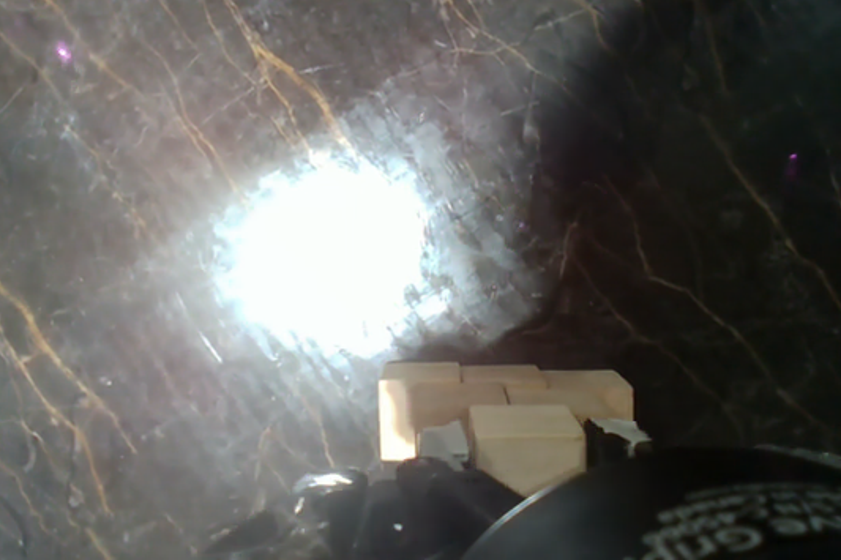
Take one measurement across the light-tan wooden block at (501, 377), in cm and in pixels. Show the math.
Real span ≈ 2.9 cm
Edges: (463, 377), (545, 377)
Span in pixels = 545 - 463 = 82 px
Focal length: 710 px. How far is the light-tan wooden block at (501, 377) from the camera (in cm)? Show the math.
Distance = focal length × real span / span in pixels = 710 × 2.9 / 82 = 25.1 cm
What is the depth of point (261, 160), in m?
0.28
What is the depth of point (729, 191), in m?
0.27
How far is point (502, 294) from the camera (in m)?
0.28
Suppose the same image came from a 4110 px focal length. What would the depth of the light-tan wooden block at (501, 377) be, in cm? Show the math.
Distance = focal length × real span / span in pixels = 4110 × 2.9 / 82 = 145.4 cm
